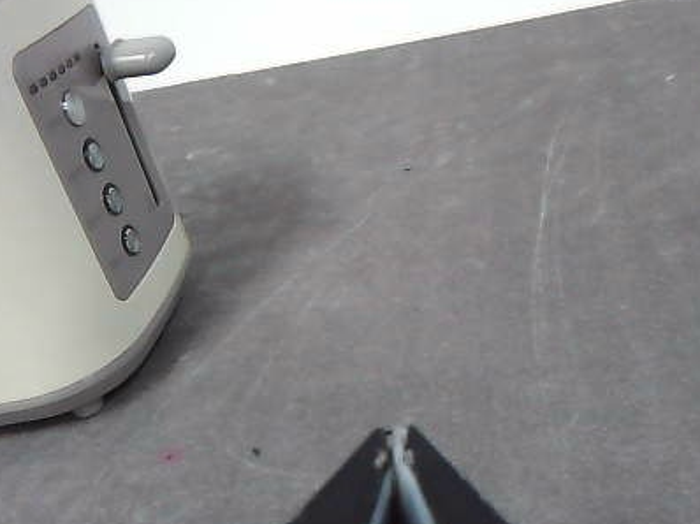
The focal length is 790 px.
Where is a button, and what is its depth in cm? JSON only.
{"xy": [71, 102], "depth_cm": 32.2}
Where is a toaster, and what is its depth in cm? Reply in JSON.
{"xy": [7, 245], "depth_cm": 30.2}
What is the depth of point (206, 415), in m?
0.341
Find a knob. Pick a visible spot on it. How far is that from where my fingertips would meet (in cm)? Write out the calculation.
Where the fingertips would meet: pixel (402, 484), depth: about 12.3 cm
Knob: pixel (129, 58), depth: about 33.9 cm
Forward = object depth - fingertip depth = 33.9 - 12.3 = 21.6 cm
Right of the fingertips: about -11.5 cm
Down from the fingertips: about -13.0 cm
Distance = sqrt(forward^2 + right^2 + down^2) = sqrt(21.6^2 + (-11.5)^2 + (-13.0)^2) = 27.7 cm
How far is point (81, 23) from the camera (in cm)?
33.7
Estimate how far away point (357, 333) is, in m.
0.372
